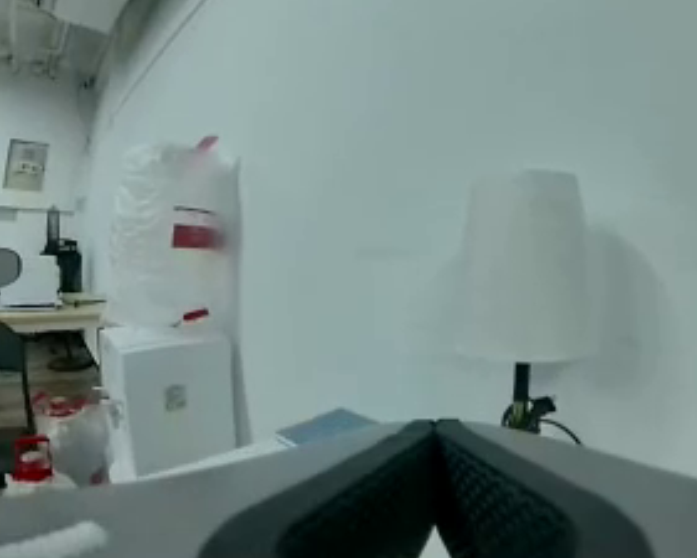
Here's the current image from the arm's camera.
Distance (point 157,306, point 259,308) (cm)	26.8
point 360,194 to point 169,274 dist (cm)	56.4
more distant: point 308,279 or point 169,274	point 169,274
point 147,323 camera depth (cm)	95.7
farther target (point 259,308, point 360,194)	point 259,308
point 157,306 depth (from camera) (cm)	95.1
